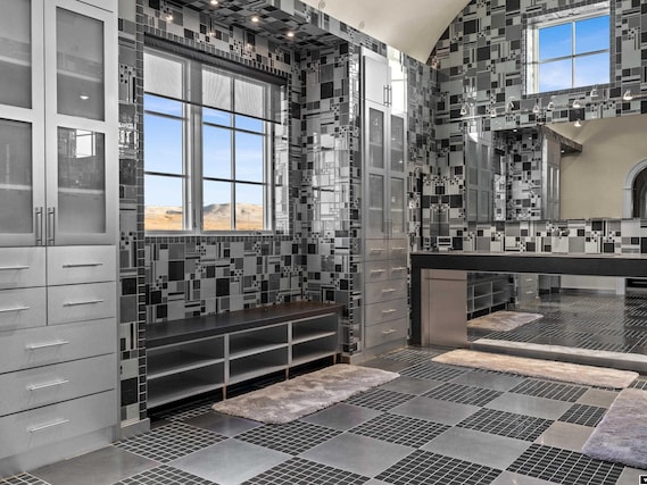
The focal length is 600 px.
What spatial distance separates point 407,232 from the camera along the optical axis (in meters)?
6.03

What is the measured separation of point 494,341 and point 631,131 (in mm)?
2265

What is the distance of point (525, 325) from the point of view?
5.49 metres

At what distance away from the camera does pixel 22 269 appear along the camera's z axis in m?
2.85

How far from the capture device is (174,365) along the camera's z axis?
12.9 ft

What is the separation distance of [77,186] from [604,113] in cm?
465

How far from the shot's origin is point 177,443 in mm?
3292

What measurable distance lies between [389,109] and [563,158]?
1715mm

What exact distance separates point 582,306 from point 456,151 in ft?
6.92

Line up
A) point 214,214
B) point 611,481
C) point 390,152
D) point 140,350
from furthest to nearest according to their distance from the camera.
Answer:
point 390,152
point 214,214
point 140,350
point 611,481

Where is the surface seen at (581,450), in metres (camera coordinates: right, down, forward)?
(1.35, 1.09, 3.15)

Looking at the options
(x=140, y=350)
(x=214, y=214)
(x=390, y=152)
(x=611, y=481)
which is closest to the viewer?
(x=611, y=481)

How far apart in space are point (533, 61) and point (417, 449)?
14.2ft

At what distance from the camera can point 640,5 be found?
17.7ft

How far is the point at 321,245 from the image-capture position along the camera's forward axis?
5422 millimetres

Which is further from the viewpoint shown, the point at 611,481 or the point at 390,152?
the point at 390,152

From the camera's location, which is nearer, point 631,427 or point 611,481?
point 611,481

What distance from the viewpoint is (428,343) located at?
6.01 meters

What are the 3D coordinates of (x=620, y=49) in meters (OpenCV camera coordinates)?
(2.71, -1.76, 5.48)

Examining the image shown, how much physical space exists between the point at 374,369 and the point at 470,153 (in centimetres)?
263

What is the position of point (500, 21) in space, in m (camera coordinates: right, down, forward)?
(1.81, -2.26, 6.13)

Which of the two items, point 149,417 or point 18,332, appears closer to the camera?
point 18,332

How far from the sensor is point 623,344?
5.01 meters
